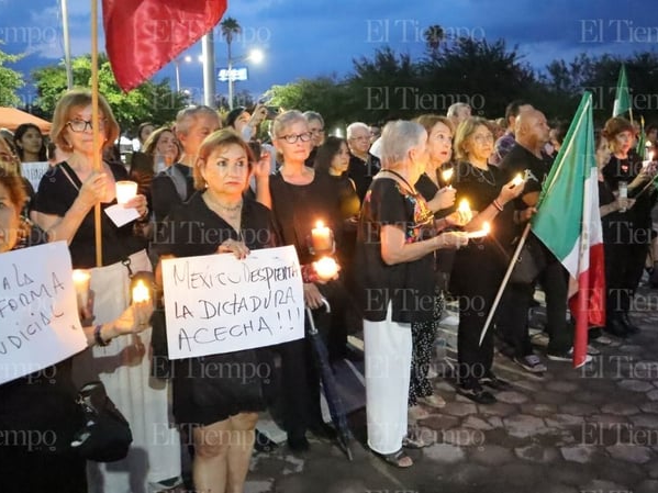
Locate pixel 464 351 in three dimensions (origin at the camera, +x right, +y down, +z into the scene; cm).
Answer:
(113, 88, 522)

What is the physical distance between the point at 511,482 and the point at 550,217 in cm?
206

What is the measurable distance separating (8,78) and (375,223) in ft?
64.3

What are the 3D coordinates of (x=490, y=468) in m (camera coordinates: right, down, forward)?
(1.06, 1.46, 4.10)

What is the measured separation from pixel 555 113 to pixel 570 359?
28.7 meters

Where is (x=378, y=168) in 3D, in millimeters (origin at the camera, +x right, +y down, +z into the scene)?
(578, -911, 7289)

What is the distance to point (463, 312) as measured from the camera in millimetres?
5149

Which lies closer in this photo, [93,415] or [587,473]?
[93,415]

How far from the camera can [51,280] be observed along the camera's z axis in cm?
234

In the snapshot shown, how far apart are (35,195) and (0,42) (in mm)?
19411

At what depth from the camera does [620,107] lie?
882 centimetres

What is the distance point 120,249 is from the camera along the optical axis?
133 inches

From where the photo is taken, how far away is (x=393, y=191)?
379 centimetres

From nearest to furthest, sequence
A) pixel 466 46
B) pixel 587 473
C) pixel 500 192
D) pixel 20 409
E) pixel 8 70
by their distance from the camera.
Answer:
pixel 20 409 < pixel 587 473 < pixel 500 192 < pixel 8 70 < pixel 466 46

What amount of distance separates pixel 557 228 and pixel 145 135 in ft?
21.6

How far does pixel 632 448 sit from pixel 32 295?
397cm

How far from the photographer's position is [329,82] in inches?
1839

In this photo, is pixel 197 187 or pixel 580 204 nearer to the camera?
pixel 197 187

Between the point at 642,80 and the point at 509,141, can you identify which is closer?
the point at 509,141

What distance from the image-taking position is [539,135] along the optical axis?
5224 mm

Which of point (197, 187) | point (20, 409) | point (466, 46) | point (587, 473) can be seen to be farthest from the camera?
point (466, 46)

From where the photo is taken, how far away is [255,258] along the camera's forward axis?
3056 mm

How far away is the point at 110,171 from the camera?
348 cm
